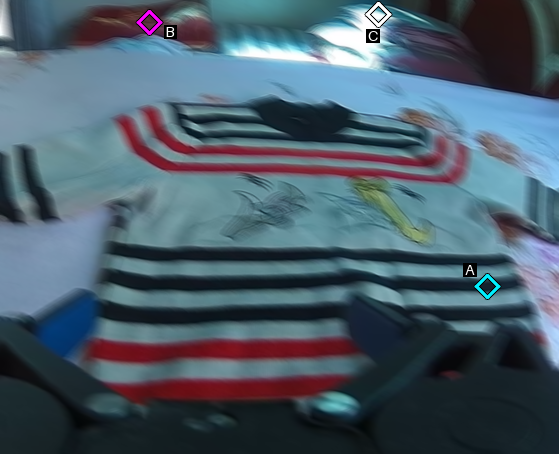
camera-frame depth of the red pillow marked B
1.52 m.
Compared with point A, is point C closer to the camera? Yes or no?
No
